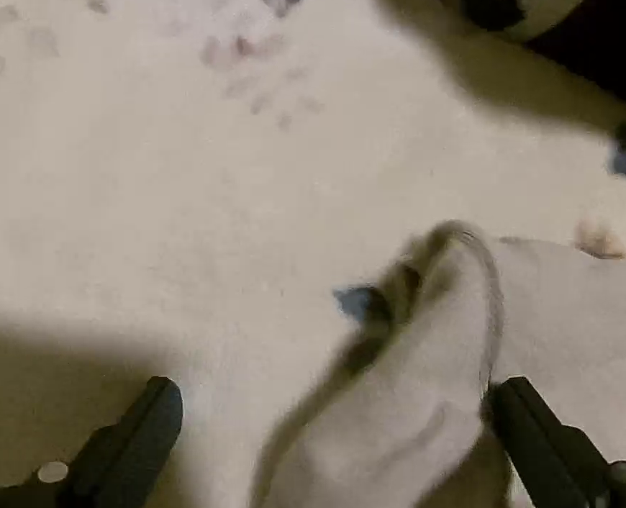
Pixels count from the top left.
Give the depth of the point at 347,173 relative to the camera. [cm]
Maybe 14 cm.
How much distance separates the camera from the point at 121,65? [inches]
It's about 5 in away.
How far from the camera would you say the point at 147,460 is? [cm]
The camera is 9 cm from the point at 147,460.
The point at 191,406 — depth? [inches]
4 in from the camera.
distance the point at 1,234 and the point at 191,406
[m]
They're about 0.08 m apart.
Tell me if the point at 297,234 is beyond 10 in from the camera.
no
